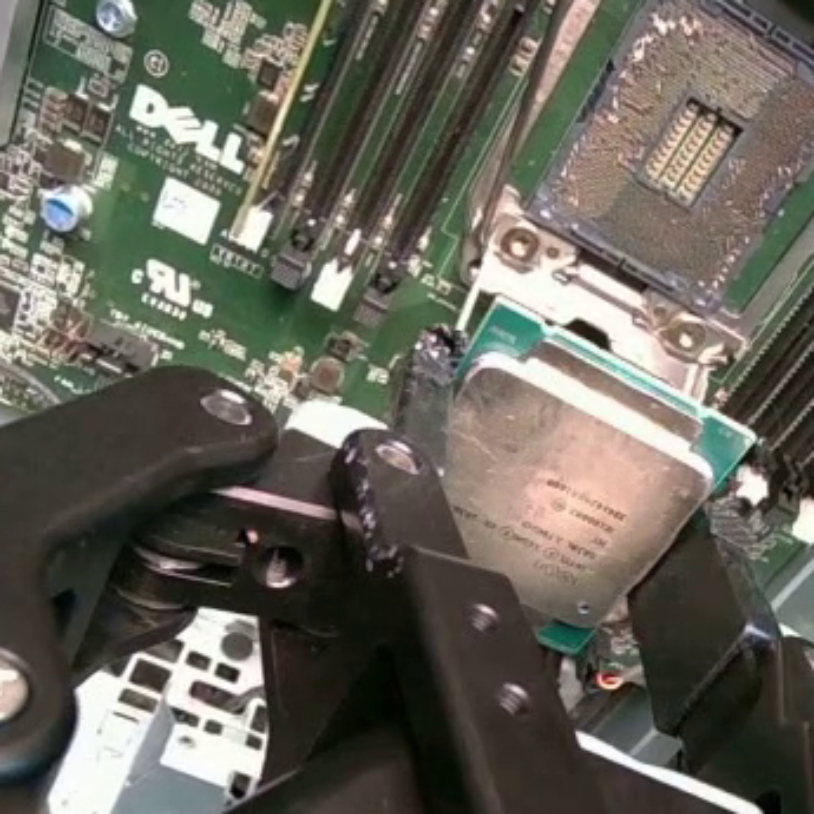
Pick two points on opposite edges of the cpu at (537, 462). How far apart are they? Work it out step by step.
Real size ≈ 4.1 cm
Endpoints: (450, 414), (674, 539)
Size in the image = √((674 - 450)² + (539 - 414)²) = 257 px
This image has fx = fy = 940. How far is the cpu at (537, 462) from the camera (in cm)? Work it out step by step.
Distance from the camera = focal length · real size / size in the image = 940 · 4.1 / 257 = 15.0 cm
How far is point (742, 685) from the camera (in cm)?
12.2
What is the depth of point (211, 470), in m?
0.10
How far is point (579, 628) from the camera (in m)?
0.16
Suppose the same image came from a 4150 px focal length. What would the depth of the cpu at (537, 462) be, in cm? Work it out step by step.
Distance from the camera = focal length · real size / size in the image = 4150 · 4.1 / 257 = 66.2 cm
